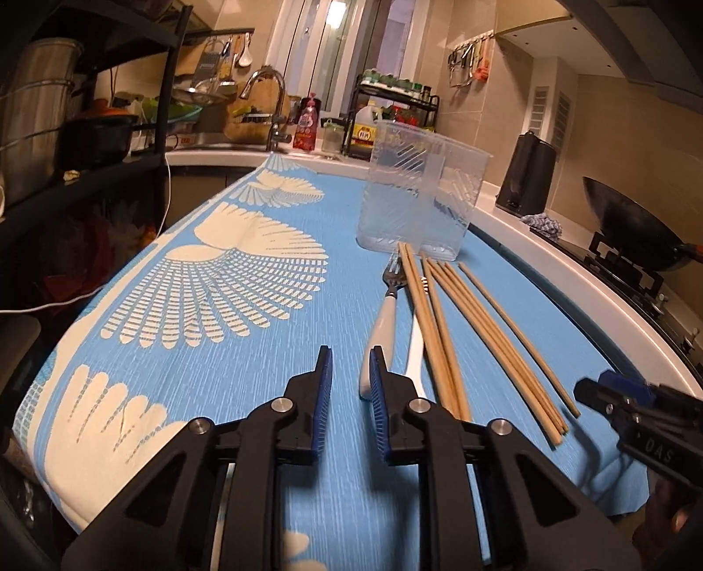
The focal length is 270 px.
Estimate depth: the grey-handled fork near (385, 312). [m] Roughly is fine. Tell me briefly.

Looks like 0.20 m.

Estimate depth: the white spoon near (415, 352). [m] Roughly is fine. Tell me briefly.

Looks like 0.17 m.

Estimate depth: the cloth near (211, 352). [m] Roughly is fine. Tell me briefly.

Looks like 0.14 m.

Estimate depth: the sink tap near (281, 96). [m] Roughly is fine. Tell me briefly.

Looks like 0.91 m.

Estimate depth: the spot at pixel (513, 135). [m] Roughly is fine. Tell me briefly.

Looks like 0.81 m.

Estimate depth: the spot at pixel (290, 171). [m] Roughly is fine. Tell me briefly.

Looks like 0.61 m.

